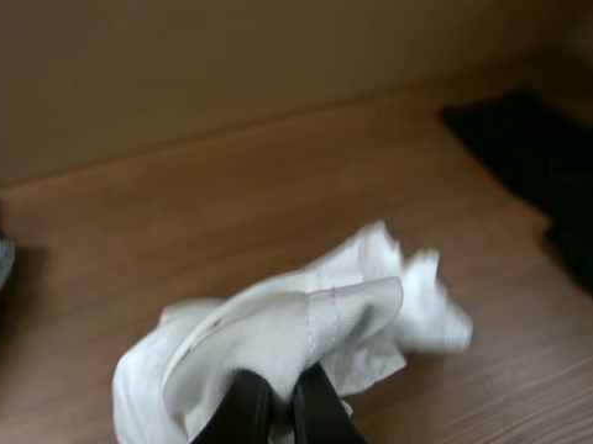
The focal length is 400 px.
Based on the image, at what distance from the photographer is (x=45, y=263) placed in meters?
0.504

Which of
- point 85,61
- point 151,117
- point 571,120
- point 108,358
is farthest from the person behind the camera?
point 571,120

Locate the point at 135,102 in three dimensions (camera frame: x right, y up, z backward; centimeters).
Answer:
(-22.5, 16.6, -55.1)

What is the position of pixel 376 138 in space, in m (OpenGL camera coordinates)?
(0.131, 0.137, -0.665)

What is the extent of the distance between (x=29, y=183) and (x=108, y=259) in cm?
19.6

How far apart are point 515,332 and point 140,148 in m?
0.577

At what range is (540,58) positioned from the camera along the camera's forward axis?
82.7 centimetres

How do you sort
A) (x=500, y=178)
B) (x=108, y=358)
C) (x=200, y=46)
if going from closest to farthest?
(x=108, y=358)
(x=200, y=46)
(x=500, y=178)

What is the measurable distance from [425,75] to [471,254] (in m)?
0.376

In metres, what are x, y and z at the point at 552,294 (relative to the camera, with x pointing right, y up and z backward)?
(0.326, -0.092, -0.514)

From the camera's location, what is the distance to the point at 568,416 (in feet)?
1.413

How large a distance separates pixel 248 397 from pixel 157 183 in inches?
22.17

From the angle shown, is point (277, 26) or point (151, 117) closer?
point (277, 26)

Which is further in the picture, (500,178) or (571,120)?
(571,120)

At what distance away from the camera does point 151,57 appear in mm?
509

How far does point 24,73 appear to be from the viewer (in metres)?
0.462

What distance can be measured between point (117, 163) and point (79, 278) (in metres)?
0.196

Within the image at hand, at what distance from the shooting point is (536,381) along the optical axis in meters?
0.449

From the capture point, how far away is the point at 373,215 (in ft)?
1.881

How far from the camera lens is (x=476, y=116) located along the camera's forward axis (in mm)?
701

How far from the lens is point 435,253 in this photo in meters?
0.541

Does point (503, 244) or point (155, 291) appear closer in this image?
point (155, 291)

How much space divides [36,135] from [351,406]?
526 millimetres
